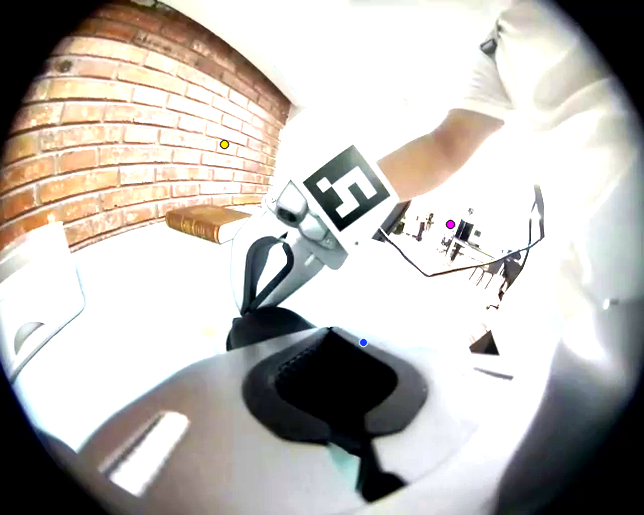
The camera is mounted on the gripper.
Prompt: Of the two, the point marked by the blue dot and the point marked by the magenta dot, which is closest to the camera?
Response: the point marked by the blue dot

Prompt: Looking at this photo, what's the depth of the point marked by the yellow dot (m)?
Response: 0.500 metres

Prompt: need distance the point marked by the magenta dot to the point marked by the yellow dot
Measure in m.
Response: 6.640 metres

